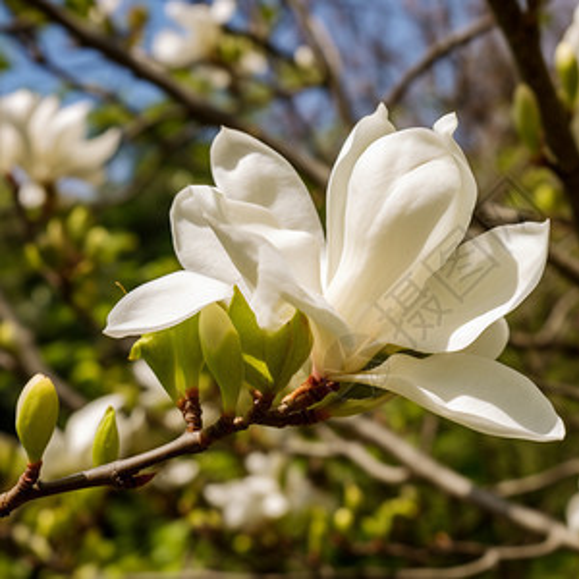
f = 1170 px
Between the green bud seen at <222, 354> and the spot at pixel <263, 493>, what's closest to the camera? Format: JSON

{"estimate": "green bud seen at <222, 354>"}

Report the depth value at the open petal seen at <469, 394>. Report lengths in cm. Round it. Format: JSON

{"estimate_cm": 35}

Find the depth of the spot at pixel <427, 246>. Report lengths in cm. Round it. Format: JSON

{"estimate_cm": 36}

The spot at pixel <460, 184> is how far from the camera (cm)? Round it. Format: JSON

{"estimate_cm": 36}

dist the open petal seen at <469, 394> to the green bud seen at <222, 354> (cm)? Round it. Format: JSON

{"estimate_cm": 8}

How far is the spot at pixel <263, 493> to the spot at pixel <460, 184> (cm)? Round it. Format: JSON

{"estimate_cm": 69}

